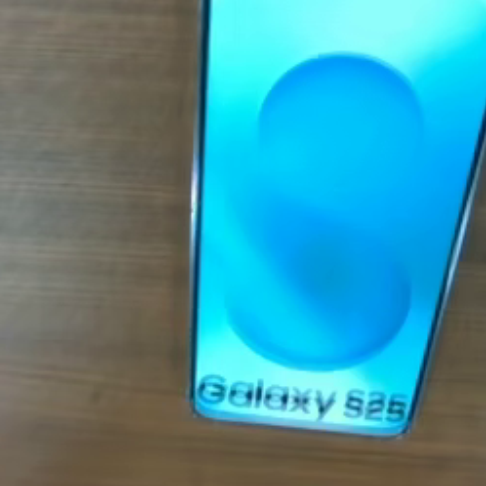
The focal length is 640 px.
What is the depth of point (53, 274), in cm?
18.1
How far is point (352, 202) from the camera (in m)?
0.161
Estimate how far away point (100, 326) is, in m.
0.189
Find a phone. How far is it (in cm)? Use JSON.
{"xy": [358, 26], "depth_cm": 14.1}
